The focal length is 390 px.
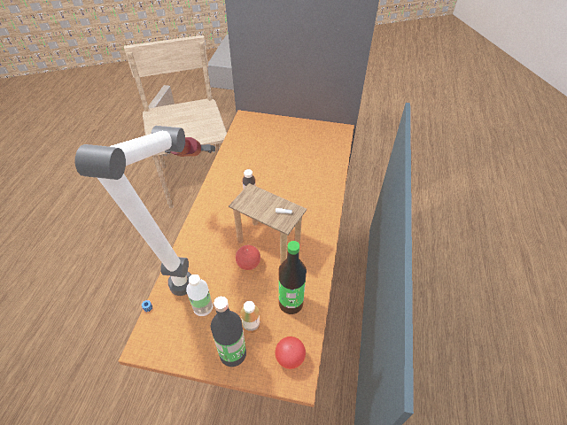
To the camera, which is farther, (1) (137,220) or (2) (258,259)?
(2) (258,259)

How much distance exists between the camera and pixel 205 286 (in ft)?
3.61

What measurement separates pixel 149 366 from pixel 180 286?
0.24 meters

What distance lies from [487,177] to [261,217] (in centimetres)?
206.4

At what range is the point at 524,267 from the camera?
85.78 inches

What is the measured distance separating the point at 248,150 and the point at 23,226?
5.242ft

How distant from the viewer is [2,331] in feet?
6.29

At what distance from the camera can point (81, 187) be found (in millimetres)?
2558

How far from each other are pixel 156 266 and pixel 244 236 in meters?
1.00

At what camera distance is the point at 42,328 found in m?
1.93

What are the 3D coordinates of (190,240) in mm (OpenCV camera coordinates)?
(-324, 97, 1359)

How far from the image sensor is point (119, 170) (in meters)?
0.71

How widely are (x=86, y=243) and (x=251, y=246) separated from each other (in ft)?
4.74

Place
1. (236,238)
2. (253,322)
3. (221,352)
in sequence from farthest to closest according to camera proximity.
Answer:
(236,238)
(253,322)
(221,352)

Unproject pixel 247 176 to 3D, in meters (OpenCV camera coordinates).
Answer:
(-0.129, -0.129, 1.409)

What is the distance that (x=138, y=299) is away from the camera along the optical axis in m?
2.03

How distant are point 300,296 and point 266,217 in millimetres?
257

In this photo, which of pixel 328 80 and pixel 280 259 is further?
pixel 328 80

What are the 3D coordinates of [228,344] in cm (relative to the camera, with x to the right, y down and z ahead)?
(-13.6, 32.5, 96.3)

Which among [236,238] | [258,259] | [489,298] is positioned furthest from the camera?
[489,298]

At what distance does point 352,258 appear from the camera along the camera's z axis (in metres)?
2.21

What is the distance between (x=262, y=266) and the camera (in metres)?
1.29
